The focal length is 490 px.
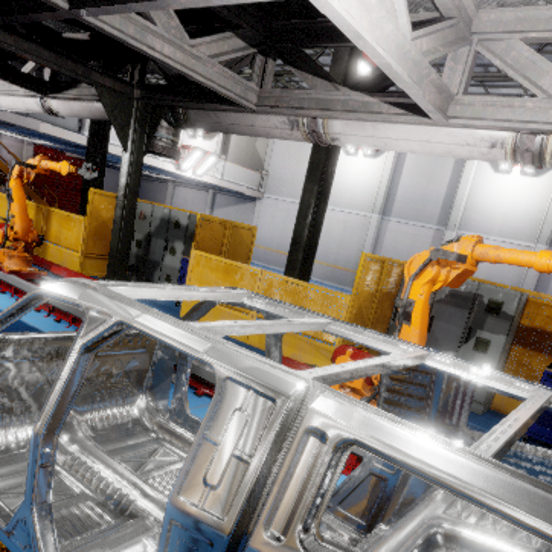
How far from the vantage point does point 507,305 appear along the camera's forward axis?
808 cm

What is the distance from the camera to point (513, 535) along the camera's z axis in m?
2.26

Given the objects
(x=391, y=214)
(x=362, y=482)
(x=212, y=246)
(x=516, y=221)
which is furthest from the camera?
(x=391, y=214)

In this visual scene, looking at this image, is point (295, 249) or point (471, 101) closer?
point (471, 101)

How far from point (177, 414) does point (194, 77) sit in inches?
115

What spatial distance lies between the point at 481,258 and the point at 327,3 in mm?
2761

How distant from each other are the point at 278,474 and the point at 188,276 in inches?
374

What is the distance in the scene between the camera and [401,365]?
2.34 meters

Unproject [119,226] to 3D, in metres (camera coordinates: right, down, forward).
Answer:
(-1.95, -0.57, 6.33)

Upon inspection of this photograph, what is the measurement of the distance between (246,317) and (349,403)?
8304 millimetres

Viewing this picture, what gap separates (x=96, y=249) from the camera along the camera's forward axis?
13.5m

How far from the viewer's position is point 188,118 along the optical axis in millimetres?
6127

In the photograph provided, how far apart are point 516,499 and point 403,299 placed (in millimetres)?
3554

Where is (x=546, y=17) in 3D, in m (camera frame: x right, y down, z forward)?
(1.92, -1.78, 3.74)

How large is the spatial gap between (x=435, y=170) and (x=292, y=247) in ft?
54.0

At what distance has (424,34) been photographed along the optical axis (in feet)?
11.2

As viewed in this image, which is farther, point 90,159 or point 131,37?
point 90,159

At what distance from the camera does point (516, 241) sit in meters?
21.9

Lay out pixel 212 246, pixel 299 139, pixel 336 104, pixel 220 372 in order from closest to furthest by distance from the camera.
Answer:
pixel 220 372 → pixel 336 104 → pixel 299 139 → pixel 212 246

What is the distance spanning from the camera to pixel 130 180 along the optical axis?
6293 mm

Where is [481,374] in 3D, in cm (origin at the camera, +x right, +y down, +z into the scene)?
(107, 52, 248)

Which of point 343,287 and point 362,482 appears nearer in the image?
point 362,482

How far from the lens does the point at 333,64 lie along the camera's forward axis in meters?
10.0
